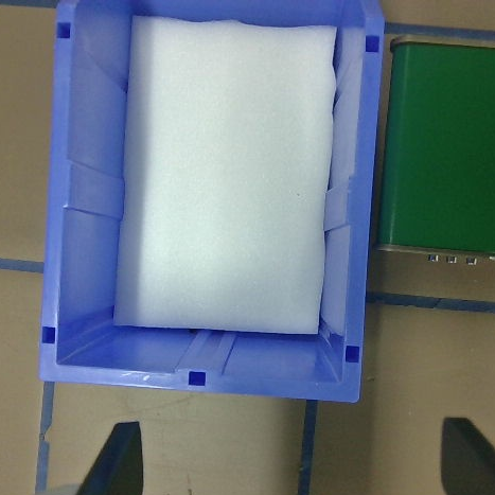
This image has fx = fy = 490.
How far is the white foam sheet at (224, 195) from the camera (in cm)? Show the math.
Real size ≈ 25.3 cm
Opposite edges: (217, 329), (235, 21)
Size in pixels = √((235 - 217)² + (329 - 21)²) = 309 px
Distance = focal length · real size / size in pixels = 490 · 25.3 / 309 = 40.1 cm
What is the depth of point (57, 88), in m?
0.302
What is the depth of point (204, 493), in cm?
44.3
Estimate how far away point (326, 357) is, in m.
0.353
